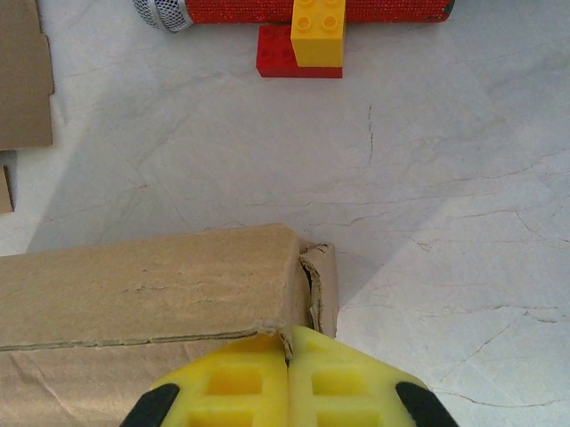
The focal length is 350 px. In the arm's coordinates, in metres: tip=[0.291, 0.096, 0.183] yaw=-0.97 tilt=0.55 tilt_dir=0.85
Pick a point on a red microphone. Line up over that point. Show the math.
Red microphone: at (169, 15)
Where the gripper would land: (320, 278)
Gap right in the image ~ -0.104 m
Gap up in the image ~ 0.195 m
Image right, in the arm's axes = (cos(yaw), sin(yaw)) = (cos(-0.97), sin(-0.97)) = (0.565, -0.825)
Image up, in the arm's axes = (-sin(yaw), cos(yaw)) = (0.825, 0.565)
Move = gap right * image right + gap up * image up = -0.104 * (0.565, -0.825) + 0.195 * (0.825, 0.565) = (0.102, 0.196) m
Target = tip + move = (0.291, 0.096) + (0.102, 0.196) = (0.393, 0.292) m
Distance to move = sqrt(0.102**2 + 0.196**2) = 0.221 m
Lined up to begin with (within 0.02 m)? 0.221 >= 0.02, so no
